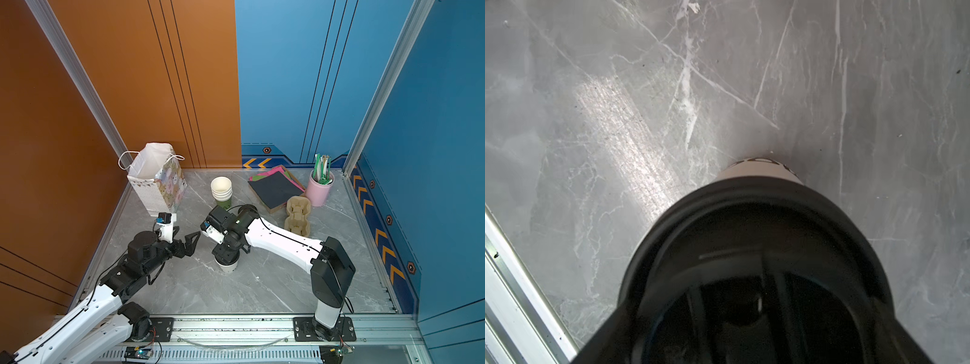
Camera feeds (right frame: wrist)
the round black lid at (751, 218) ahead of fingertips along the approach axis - 8mm
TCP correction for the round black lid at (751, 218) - right by 1mm, then up by 28mm
